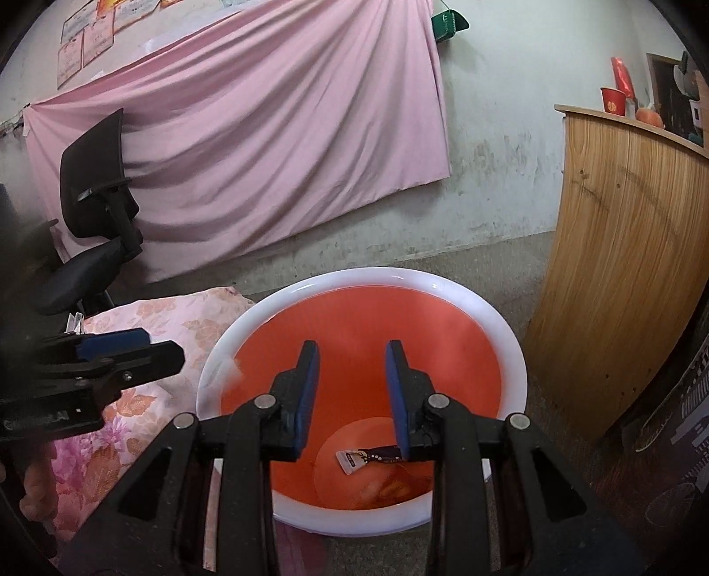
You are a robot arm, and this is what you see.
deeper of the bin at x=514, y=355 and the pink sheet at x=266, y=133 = The pink sheet
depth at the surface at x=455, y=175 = 110.4 centimetres
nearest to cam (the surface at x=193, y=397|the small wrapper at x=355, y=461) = The surface at x=193, y=397
